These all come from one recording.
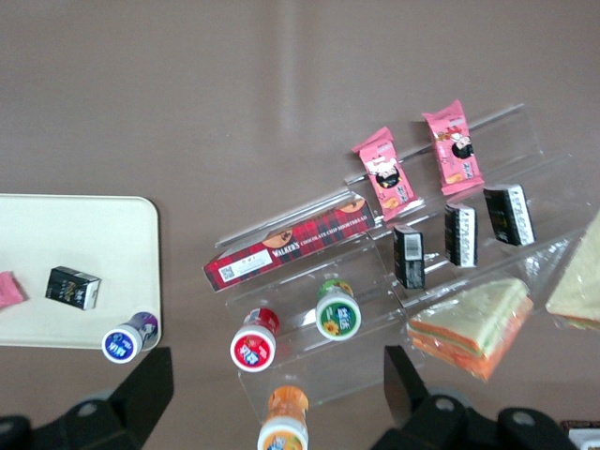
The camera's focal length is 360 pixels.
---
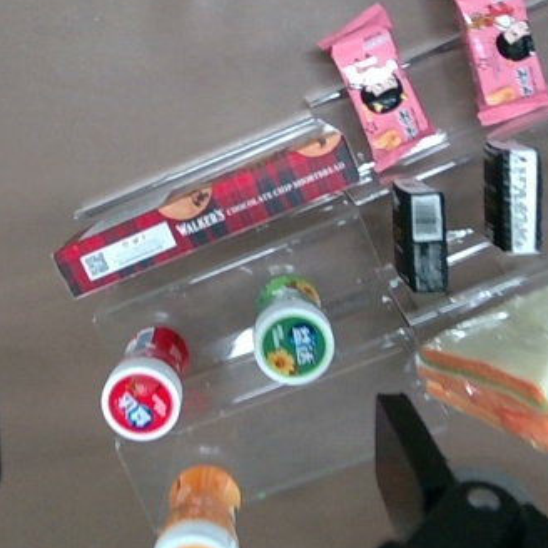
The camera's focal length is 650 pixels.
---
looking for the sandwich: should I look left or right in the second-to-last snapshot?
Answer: Right
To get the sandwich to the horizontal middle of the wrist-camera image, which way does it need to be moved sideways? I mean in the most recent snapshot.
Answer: Left
